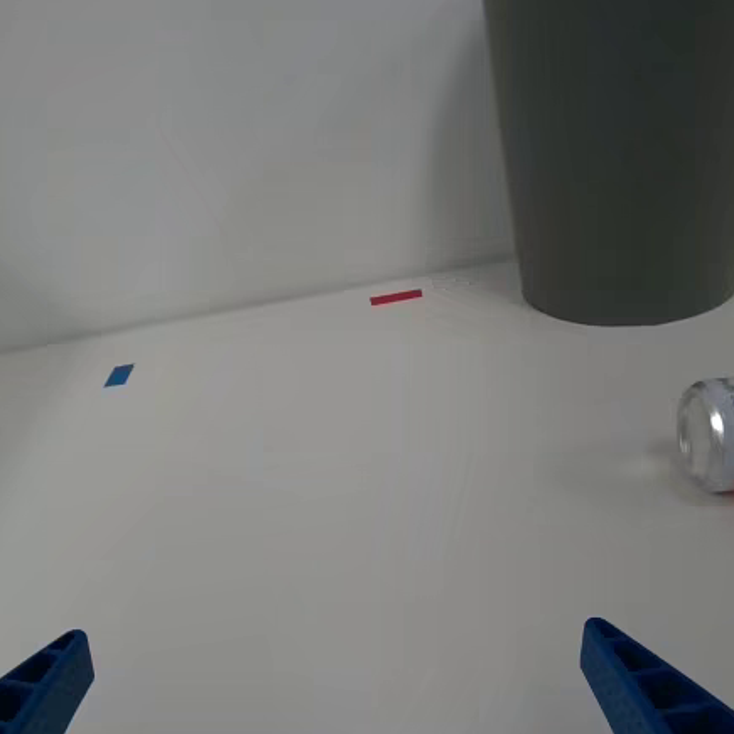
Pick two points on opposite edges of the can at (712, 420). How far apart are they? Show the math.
Physical size: about 5.3 cm
Edge pixels: (712, 378), (712, 493)
Size in pixels = 493 - 378 = 115 px
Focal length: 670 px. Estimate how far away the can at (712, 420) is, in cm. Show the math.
Depth = focal length * physical size / size in pixels = 670 * 5.3 / 115 = 30.9 cm
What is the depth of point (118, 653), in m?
0.301
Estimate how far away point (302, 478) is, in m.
0.387
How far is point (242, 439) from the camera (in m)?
0.436
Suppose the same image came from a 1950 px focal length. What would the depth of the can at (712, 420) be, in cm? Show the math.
Depth = focal length * physical size / size in pixels = 1950 * 5.3 / 115 = 89.9 cm
